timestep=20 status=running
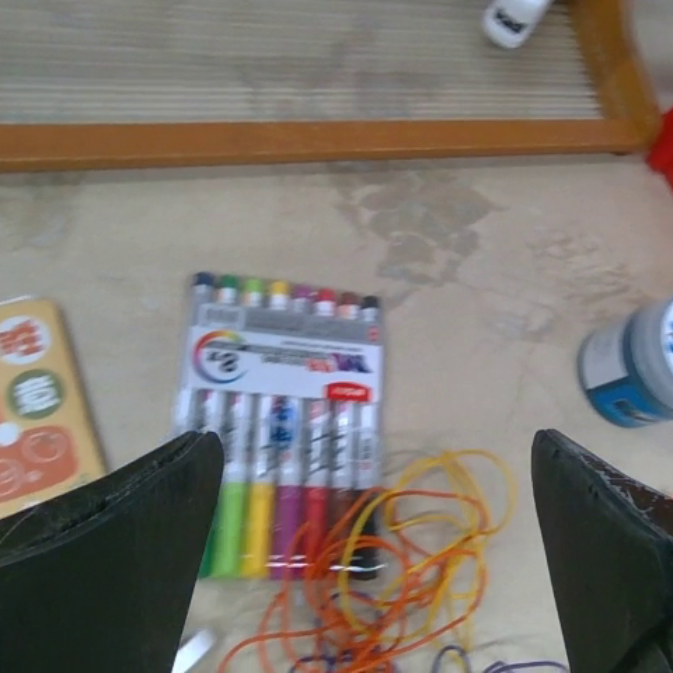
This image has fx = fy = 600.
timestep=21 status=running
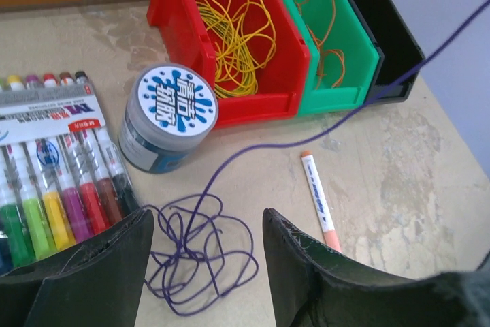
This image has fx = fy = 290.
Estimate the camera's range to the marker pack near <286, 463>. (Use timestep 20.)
28 centimeters

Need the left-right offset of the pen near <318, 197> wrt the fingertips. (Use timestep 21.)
Right by 11 centimeters

